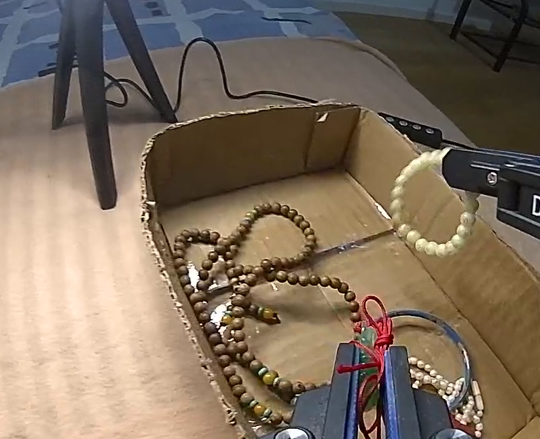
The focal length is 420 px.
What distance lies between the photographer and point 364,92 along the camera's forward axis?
0.460 meters

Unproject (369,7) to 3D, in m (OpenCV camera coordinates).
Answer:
(0.412, -0.994, 1.738)

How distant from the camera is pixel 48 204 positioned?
293 millimetres

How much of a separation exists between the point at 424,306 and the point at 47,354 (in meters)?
0.236

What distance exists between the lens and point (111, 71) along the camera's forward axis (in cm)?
43.9

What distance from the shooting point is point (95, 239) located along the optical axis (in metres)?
0.274

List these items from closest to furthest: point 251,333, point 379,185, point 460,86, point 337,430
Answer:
point 337,430 → point 251,333 → point 379,185 → point 460,86

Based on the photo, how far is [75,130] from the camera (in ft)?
1.177

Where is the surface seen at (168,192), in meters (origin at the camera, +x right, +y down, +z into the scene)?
(-0.070, -0.019, 0.283)

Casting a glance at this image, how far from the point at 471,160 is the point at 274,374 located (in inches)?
5.56

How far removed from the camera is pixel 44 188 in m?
0.303

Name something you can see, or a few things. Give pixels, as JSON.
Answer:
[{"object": "pale bead bracelet", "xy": [433, 204]}, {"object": "red cord pendant", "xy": [372, 334]}]

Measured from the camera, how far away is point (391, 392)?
0.307 ft

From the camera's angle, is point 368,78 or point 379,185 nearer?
point 379,185

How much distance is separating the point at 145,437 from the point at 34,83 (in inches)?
16.03

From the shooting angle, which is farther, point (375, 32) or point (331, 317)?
point (375, 32)

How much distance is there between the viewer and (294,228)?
0.285m
